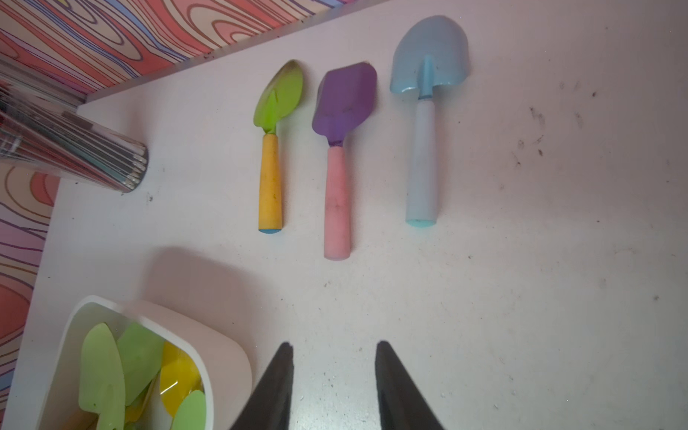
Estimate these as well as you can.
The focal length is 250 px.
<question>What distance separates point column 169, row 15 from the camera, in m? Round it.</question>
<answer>It's about 0.36 meters away.</answer>
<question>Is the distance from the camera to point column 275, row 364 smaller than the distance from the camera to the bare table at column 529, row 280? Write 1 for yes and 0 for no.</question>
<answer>1</answer>
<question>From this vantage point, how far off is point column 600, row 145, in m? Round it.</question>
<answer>Estimated at 0.20 meters.</answer>
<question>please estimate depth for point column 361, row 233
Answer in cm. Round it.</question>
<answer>It's about 25 centimeters away.</answer>
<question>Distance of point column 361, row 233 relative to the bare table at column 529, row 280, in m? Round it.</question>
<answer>Straight line: 0.14 meters.</answer>
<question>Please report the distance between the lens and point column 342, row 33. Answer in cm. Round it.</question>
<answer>Approximately 30 centimeters.</answer>
